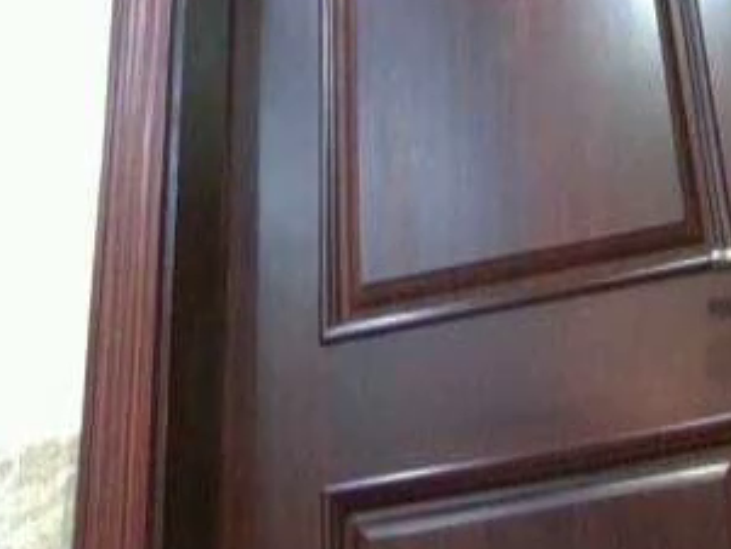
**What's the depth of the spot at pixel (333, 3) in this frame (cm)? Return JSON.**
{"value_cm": 102.3}

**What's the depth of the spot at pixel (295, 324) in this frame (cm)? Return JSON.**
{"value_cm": 88.4}

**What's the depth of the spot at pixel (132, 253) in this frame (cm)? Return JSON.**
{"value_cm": 82.7}

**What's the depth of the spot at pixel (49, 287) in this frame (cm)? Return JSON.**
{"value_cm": 85.7}

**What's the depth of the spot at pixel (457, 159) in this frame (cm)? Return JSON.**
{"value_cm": 89.3}

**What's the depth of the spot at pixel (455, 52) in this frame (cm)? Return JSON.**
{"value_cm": 94.5}

